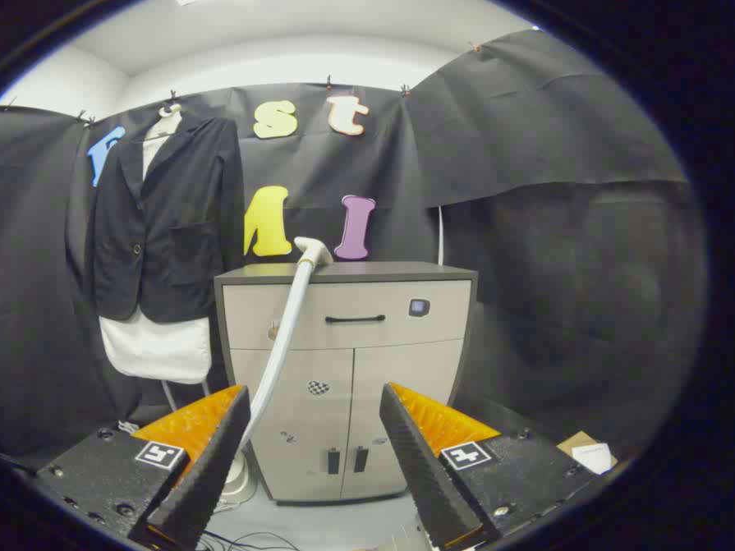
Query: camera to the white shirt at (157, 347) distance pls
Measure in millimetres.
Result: Approx. 448mm.
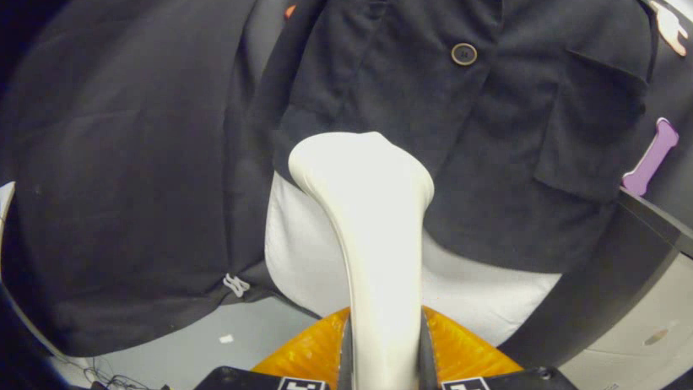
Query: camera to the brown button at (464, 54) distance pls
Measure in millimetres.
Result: Approx. 188mm.
